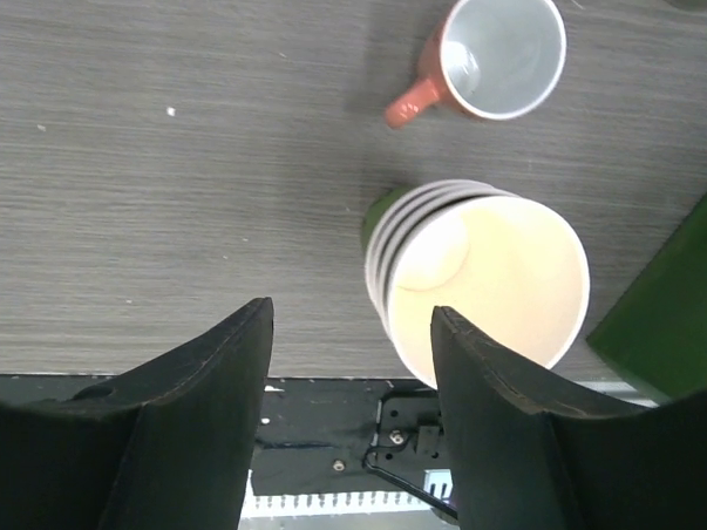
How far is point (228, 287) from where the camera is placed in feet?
1.10

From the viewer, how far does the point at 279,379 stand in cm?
35.7

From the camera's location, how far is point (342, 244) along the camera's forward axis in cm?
33.8

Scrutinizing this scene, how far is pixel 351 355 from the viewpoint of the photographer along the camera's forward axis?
0.36 metres

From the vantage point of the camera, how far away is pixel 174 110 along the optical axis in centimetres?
30.0

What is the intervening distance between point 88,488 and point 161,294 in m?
0.29

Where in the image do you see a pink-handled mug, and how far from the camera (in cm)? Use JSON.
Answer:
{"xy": [496, 52], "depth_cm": 28.3}

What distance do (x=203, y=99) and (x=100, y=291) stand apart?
152mm

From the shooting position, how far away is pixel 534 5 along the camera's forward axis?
9.26 inches

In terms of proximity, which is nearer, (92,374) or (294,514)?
(92,374)

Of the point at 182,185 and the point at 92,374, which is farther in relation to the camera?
the point at 92,374

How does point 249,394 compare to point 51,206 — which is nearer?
point 249,394

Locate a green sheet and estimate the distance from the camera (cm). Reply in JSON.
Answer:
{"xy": [685, 298], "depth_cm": 33.2}

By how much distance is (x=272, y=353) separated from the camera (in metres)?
0.35

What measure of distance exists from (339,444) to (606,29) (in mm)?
376

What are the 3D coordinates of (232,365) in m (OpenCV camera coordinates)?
(-0.027, 0.023, 0.104)

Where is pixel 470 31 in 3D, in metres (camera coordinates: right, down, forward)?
(0.073, -0.146, 0.282)

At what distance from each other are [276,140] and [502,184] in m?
0.17

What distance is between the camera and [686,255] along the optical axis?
1.151 feet
